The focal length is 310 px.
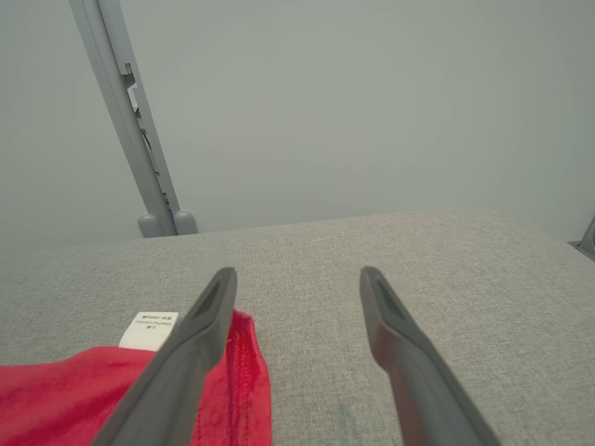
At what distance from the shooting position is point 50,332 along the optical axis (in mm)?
188

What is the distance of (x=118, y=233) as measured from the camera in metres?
0.607

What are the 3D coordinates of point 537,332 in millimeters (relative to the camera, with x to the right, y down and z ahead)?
(145, 67, 180)

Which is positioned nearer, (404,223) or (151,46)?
(404,223)

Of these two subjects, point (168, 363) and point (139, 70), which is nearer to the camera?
point (168, 363)

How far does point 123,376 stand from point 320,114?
1.583ft

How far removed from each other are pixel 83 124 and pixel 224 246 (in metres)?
0.404

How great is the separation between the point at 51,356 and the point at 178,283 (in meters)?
0.088

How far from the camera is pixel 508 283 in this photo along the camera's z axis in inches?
8.66

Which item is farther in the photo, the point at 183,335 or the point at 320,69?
the point at 320,69

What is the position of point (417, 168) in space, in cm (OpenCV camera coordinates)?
(23.0, -10.3, 59.9)

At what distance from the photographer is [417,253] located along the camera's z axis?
0.259 meters

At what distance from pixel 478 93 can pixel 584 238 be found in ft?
1.576

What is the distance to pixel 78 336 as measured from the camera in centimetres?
18.4

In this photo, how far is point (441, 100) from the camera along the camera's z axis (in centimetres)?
54.0

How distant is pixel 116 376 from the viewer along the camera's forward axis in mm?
152

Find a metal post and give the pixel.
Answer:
(139,145)

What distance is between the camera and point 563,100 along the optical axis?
556mm
